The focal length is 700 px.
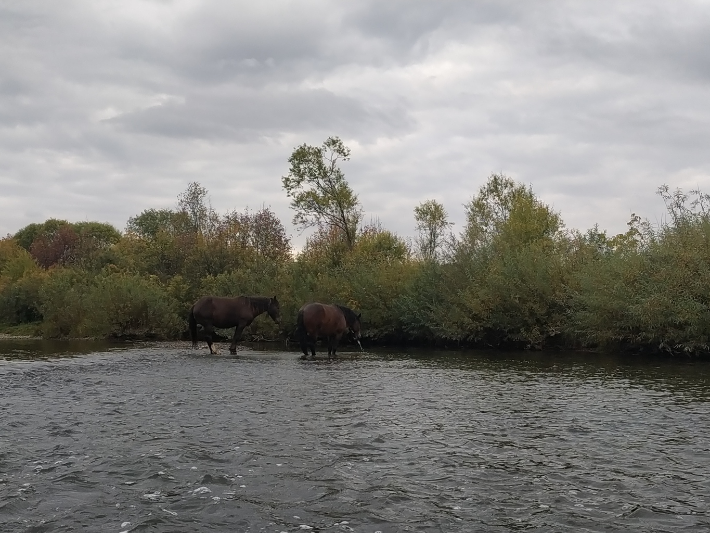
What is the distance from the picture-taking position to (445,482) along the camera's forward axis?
643 cm

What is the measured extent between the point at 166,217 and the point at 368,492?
225 feet

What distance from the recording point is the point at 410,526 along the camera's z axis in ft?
17.0

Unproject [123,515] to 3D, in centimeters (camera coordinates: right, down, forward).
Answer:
(-177, 190, 530)

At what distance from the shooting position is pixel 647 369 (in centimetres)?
1773

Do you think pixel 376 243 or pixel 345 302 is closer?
pixel 345 302

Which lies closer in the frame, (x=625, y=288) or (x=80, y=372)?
(x=80, y=372)

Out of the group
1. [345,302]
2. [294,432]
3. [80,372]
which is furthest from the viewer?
[345,302]

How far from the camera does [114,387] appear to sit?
13011 mm

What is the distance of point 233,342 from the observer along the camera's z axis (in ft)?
81.6

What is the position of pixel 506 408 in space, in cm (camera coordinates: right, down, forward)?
(234, 220, 1087)

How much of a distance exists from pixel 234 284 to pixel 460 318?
14659 millimetres

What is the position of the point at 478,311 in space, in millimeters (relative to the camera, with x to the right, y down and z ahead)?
(4707, 1715, 26717)

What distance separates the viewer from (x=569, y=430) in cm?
898

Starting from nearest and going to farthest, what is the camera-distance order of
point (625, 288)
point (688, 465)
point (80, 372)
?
point (688, 465) < point (80, 372) < point (625, 288)

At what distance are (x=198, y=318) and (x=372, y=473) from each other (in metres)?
20.1

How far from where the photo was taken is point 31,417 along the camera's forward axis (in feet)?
31.1

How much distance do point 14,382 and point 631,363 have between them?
1569 centimetres

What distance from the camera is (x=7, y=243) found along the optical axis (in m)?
61.6

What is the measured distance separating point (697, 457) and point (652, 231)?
1710 cm

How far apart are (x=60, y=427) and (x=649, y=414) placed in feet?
26.7

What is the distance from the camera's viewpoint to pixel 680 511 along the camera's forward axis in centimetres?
558

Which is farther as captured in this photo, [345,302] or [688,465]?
[345,302]
